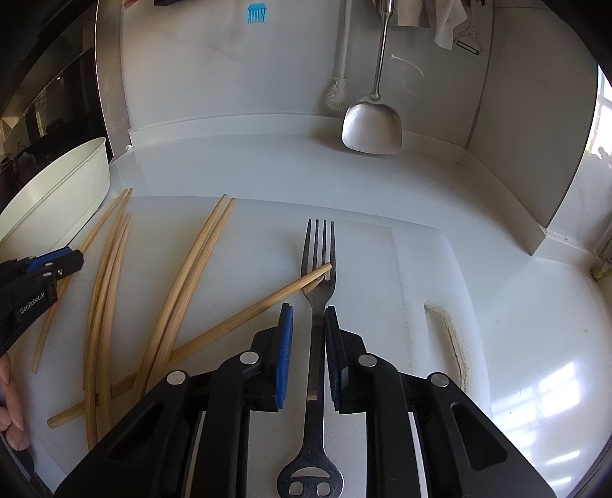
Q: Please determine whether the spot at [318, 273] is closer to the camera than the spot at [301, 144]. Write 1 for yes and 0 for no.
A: 1
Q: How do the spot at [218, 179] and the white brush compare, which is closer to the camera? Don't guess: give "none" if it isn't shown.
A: the spot at [218, 179]
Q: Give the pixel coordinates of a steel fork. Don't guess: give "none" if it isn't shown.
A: [317, 344]
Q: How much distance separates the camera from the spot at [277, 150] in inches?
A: 13 in
